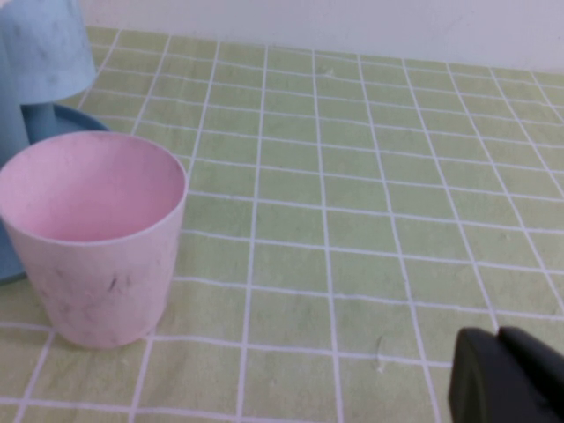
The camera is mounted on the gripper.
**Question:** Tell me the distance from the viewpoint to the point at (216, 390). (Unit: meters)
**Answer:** ~0.261 m

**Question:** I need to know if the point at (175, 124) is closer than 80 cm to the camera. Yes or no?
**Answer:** yes

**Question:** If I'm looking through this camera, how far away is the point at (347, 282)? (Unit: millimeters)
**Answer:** ~327 mm

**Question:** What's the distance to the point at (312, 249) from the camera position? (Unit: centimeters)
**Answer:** ~34.3 cm

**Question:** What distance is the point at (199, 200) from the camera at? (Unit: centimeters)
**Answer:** ~36.3 cm

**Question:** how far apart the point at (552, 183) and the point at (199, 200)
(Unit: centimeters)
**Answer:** ~28.9 cm

